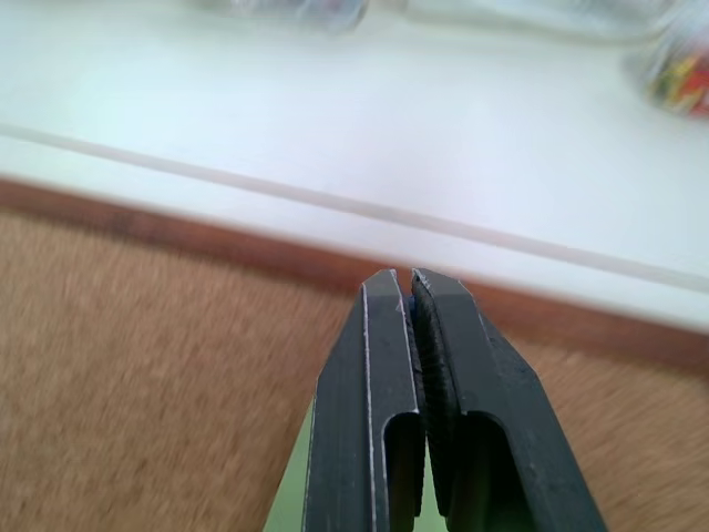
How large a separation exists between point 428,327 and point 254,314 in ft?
0.29

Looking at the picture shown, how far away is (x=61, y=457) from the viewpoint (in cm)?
12.0

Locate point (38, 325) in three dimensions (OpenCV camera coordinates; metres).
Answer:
(-0.109, 0.021, 0.149)

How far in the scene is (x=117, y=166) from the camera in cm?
21.3

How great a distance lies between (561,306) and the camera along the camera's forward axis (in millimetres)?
143

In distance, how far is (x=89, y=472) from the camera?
0.385ft

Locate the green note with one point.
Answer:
(287,494)

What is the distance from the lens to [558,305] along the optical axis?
0.470 feet

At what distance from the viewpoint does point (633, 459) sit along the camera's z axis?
116 mm

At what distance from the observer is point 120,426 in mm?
126

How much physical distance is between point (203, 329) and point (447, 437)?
0.11 m

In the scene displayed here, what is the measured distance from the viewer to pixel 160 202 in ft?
0.64

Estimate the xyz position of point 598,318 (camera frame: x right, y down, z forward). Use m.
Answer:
(0.080, 0.017, 0.140)

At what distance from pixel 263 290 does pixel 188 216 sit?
2.15 inches

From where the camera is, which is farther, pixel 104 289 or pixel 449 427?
pixel 104 289

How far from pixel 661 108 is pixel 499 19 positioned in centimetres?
12.9

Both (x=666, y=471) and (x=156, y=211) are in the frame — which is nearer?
(x=666, y=471)

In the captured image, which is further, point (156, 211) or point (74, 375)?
point (156, 211)
